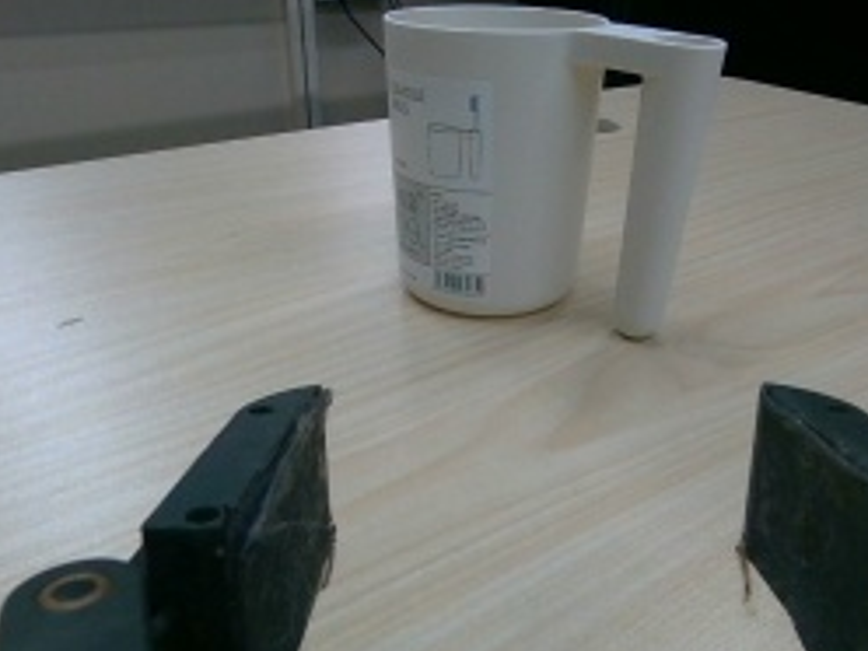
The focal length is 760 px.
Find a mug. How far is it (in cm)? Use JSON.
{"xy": [491, 155], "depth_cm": 24.0}
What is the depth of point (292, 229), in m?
0.349
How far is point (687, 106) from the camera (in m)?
0.218
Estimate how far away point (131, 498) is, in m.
0.189
